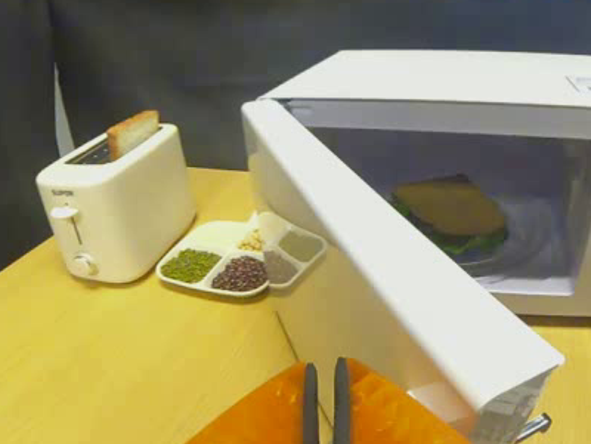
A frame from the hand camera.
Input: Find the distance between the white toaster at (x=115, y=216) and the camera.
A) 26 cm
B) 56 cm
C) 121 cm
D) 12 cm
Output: B) 56 cm
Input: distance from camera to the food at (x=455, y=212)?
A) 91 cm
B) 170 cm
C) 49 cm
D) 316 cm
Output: C) 49 cm
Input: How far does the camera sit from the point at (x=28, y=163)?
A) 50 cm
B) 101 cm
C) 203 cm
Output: B) 101 cm
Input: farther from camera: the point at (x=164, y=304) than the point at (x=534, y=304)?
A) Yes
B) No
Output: A) Yes
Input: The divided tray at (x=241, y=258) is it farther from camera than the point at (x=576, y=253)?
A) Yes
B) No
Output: A) Yes
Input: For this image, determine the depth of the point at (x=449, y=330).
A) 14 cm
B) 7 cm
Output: A) 14 cm
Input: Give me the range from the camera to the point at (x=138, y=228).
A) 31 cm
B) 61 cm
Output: B) 61 cm
